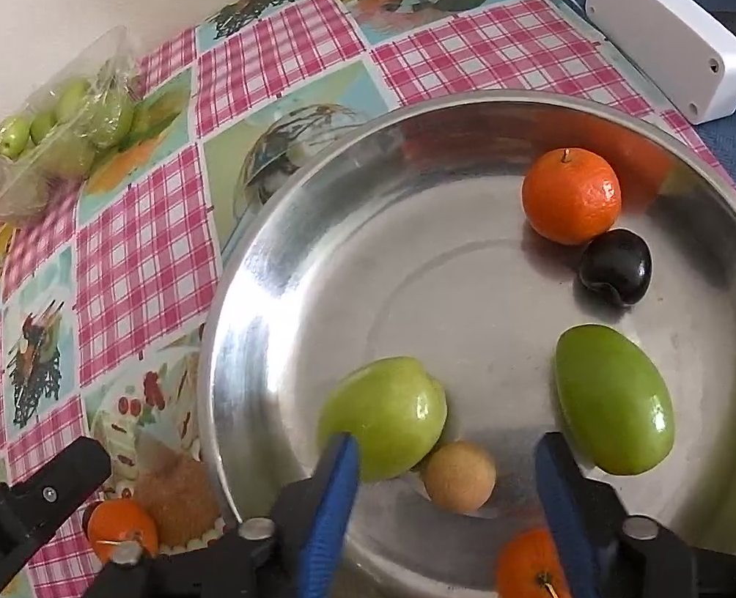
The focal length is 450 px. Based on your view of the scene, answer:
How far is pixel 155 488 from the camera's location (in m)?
0.205

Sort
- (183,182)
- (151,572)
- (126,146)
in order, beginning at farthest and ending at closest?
(126,146) → (183,182) → (151,572)

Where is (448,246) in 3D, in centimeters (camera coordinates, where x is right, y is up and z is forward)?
(3.5, 2.3, 19.7)

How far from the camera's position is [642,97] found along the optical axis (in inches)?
7.72

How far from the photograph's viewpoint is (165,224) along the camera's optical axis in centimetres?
26.2

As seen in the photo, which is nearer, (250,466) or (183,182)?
(250,466)

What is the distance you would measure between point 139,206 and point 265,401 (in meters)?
0.182

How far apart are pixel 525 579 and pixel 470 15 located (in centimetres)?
31.0

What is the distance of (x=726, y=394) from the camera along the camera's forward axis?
0.432 ft

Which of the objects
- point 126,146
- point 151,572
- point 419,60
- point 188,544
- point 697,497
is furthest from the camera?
point 126,146

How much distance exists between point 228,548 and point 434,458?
95mm

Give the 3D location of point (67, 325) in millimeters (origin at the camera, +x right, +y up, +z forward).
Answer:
(-216, -14, 268)

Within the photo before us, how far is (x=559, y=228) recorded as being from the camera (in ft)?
0.526

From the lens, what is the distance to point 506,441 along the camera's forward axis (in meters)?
0.162

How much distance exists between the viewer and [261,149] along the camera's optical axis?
0.257 m

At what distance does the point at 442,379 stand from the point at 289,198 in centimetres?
10.2

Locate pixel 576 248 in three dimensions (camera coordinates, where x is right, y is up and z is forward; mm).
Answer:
(89, 23, 179)

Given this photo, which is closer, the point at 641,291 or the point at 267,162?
the point at 641,291

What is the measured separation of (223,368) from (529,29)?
0.851 ft

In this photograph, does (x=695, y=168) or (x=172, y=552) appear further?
(x=172, y=552)

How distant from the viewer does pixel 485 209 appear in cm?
19.6

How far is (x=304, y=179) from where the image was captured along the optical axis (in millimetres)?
193

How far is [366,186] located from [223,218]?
9.3 cm
